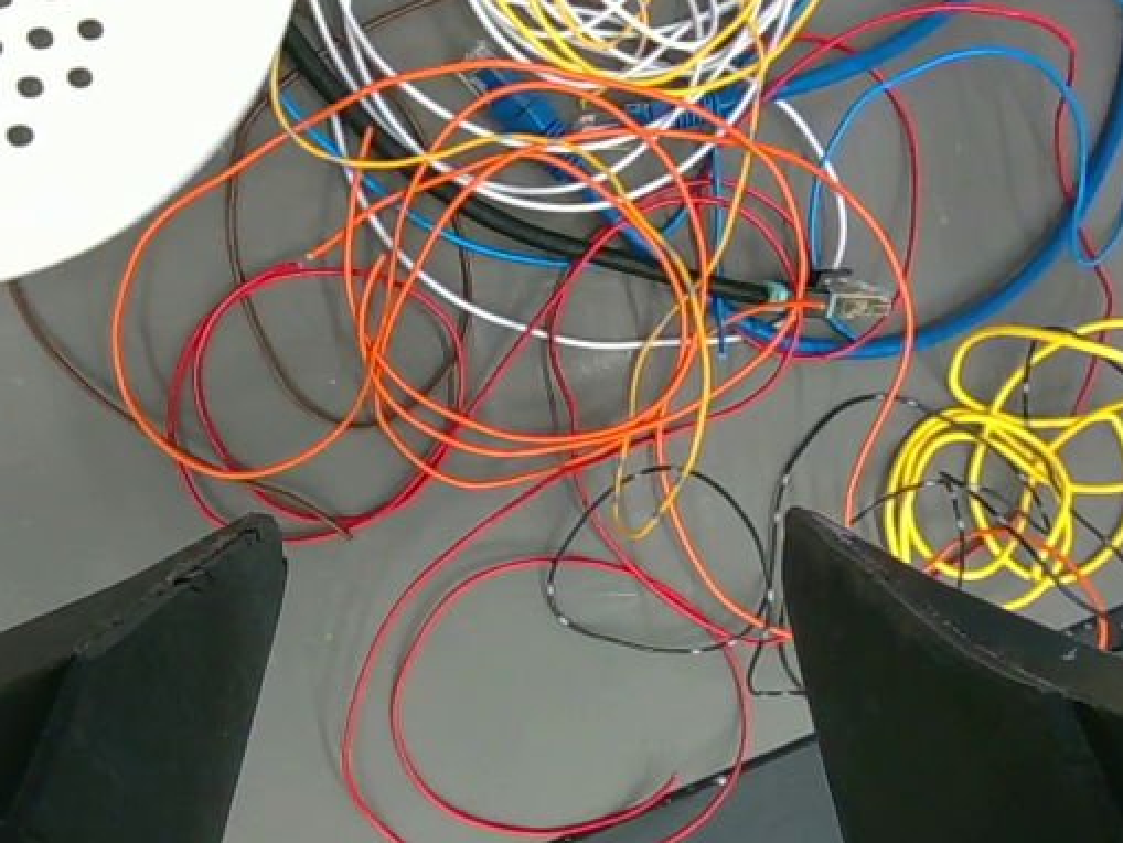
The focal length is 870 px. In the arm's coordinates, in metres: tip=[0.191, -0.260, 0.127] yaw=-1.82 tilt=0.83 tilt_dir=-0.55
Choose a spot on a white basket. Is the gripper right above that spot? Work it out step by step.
White basket: at (54, 84)
Where the gripper would land: (418, 457)
Error right in the image ≈ -0.092 m
Error up in the image ≈ 0.097 m
Image right, in the arm's axes = (cos(yaw), sin(yaw)) = (cos(-1.82), sin(-1.82)) = (-0.247, -0.969)
Image up, in the arm's axes = (-sin(yaw), cos(yaw)) = (0.969, -0.247)
Move = error right · image right + error up · image up = -0.092 · (-0.247, -0.969) + 0.097 · (0.969, -0.247) = (0.117, 0.065) m
New position = tip + move = (0.191, -0.260) + (0.117, 0.065) = (0.308, -0.195) m
Distance to move = √(0.117² + 0.065²) = 0.134 m
Lined up (within 0.02 m)? 0.134 ≥ 0.02, so no
